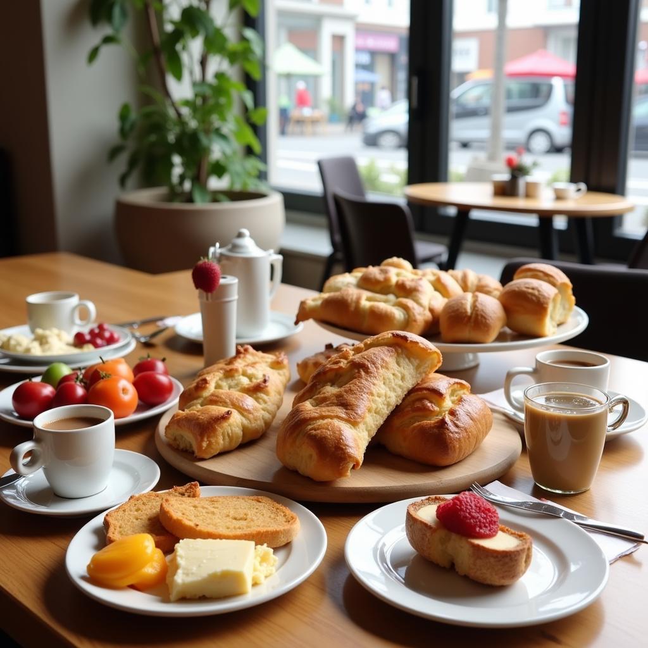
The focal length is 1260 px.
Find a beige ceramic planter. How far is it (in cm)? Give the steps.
Pixel: (192, 226)
Edges: (116, 234), (285, 217)
Span in the image = √((285 - 116)² + (234 - 217)²) = 170 px
Physical span ≈ 43.4 cm
Distance = focal length · physical span / span in the image = 1260 · 43.4 / 170 = 321.7 cm
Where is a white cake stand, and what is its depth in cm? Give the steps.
Pixel: (498, 345)
Edges: (319, 325), (586, 327)
Span in the image = √((586 - 319)² + (327 - 325)²) = 267 px
Physical span ≈ 29.7 cm
Distance = focal length · physical span / span in the image = 1260 · 29.7 / 267 = 140.2 cm
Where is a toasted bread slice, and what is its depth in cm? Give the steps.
Pixel: (231, 518)
Edges: (159, 513), (298, 523)
Span in the image = √((298 - 159)² + (523 - 513)²) = 139 px
Physical span ≈ 11.5 cm
Distance = focal length · physical span / span in the image = 1260 · 11.5 / 139 = 104.2 cm
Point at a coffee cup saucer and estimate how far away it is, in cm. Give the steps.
Pixel: (266, 336)
Edges: (176, 330), (302, 327)
Span in the image = √((302 - 176)² + (330 - 327)²) = 126 px
Physical span ≈ 16.4 cm
Distance = focal length · physical span / span in the image = 1260 · 16.4 / 126 = 164.0 cm
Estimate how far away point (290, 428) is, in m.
1.136
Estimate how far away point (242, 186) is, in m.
3.559
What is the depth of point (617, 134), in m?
3.040
